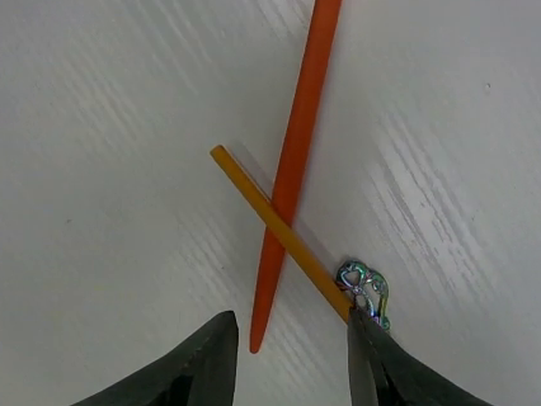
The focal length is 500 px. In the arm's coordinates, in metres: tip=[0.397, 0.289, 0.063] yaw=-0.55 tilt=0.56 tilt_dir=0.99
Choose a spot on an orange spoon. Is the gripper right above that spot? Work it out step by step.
Orange spoon: at (305, 104)
Where the gripper would land: (294, 276)
Gap right in the image: about 0.006 m
Gap up in the image: about 0.060 m
Image right, in the arm's axes = (cos(yaw), sin(yaw)) = (cos(-0.55), sin(-0.55)) = (0.853, -0.523)
Image up, in the arm's axes = (-sin(yaw), cos(yaw)) = (0.523, 0.853)
Move = gap right * image right + gap up * image up = 0.006 * (0.853, -0.523) + 0.060 * (0.523, 0.853) = (0.036, 0.048) m
Goal = tip + move = (0.397, 0.289) + (0.036, 0.048) = (0.433, 0.337) m
Distance to move = sqrt(0.036^2 + 0.048^2) = 0.060 m
Lined up (within 0.02 m)? 0.060 >= 0.02, so no
